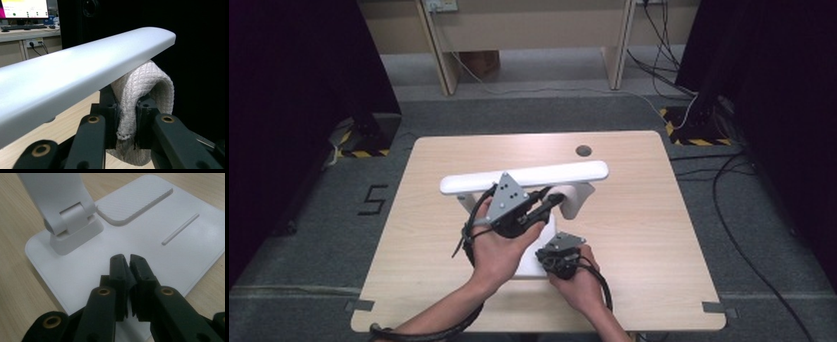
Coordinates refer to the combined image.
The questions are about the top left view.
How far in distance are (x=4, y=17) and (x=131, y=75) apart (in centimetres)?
201.0

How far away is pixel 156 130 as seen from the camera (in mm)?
69

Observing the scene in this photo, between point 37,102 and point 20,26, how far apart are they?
1.938m

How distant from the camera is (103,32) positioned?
4.509 feet

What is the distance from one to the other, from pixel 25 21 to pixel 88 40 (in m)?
0.884

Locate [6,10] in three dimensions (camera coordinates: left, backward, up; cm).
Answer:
(111.4, -155.8, 77.5)

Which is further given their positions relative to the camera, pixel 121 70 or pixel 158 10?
pixel 158 10

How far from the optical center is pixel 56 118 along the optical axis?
50.1cm

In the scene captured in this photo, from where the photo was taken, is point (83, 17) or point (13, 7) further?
point (13, 7)

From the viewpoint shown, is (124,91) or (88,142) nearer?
(88,142)

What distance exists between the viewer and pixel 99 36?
141.6cm

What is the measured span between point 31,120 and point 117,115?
0.142 feet

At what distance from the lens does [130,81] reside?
89mm

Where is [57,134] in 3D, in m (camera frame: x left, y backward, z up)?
(0.159, -0.440, -0.145)

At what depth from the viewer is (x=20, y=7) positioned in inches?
63.63

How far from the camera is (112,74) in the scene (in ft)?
0.256

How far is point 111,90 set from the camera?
9.6 cm
